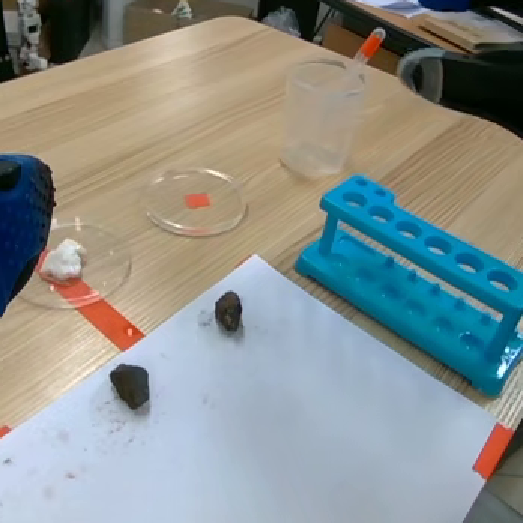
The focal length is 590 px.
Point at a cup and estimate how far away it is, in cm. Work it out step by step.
Location: (328, 110)
Edges: (317, 176), (328, 59)
Size in the image = √((328 − 317)² + (176 − 59)²) = 118 px
Real size ≈ 11.2 cm
Depth = focal length × real size ÷ size in the image = 590 × 11.2 ÷ 118 = 56.0 cm
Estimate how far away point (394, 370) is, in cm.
39.4
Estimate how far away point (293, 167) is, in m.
0.578
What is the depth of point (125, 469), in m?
0.323
